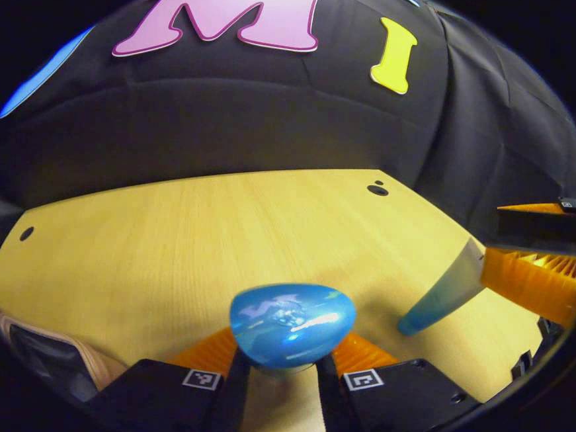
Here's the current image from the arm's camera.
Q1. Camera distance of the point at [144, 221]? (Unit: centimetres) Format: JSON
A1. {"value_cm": 29.8}

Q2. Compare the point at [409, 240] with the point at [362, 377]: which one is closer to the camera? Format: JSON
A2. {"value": "point at [362, 377]"}

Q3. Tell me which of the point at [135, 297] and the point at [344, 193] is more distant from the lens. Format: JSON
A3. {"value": "point at [344, 193]"}

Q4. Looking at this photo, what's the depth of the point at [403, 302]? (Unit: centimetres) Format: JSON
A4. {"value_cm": 21.6}

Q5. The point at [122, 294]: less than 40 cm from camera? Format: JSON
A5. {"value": true}

